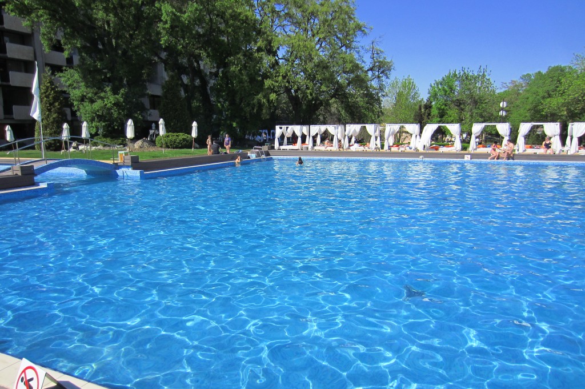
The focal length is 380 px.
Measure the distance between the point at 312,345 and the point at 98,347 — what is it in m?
2.49

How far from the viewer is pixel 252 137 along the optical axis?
147 feet

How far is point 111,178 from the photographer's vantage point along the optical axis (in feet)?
58.6

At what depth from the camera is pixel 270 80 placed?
114ft

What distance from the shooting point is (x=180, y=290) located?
587cm

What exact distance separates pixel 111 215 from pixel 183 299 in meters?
6.30

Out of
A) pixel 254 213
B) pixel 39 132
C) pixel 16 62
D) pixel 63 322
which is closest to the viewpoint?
pixel 63 322

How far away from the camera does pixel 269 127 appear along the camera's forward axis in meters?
44.7

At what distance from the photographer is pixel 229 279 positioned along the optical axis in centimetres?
632

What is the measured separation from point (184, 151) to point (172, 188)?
42.6 feet

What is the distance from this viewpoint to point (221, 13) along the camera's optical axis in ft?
109

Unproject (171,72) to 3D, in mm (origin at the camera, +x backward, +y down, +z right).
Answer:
(-34500, -11173, -11094)

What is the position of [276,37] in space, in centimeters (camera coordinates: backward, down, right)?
(-3512, -1469, -152)

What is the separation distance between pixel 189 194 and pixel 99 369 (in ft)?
34.7

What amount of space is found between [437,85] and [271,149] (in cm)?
3229

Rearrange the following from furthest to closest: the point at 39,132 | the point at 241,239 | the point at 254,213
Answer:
the point at 39,132 → the point at 254,213 → the point at 241,239

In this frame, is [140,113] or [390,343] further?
[140,113]

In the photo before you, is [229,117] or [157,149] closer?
[157,149]

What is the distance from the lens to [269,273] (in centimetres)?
654

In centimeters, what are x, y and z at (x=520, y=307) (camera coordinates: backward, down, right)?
(-538, 161, 326)

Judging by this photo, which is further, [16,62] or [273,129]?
[273,129]

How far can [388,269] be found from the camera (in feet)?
22.1

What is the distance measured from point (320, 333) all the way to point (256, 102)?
1262 inches
